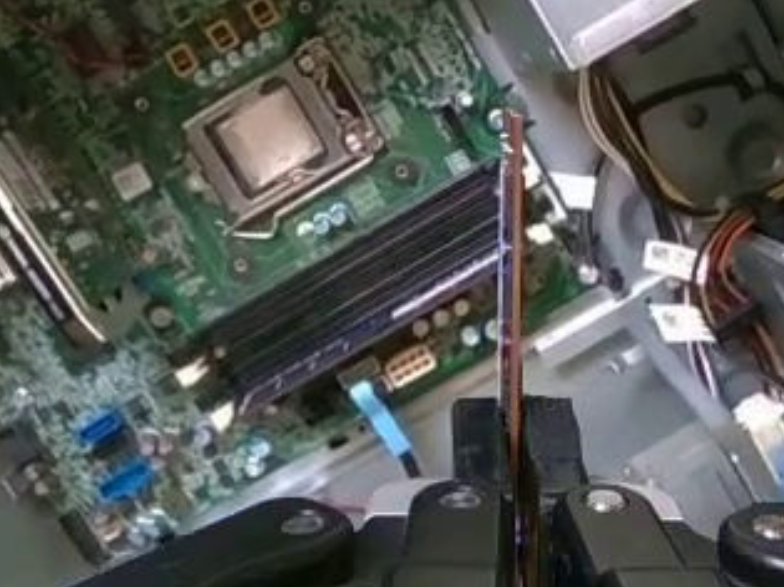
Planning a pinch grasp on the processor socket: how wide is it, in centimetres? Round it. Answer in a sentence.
In reality, the processor socket is 7cm wide.
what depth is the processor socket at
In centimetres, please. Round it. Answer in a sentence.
The range from the camera to the processor socket is 39cm.
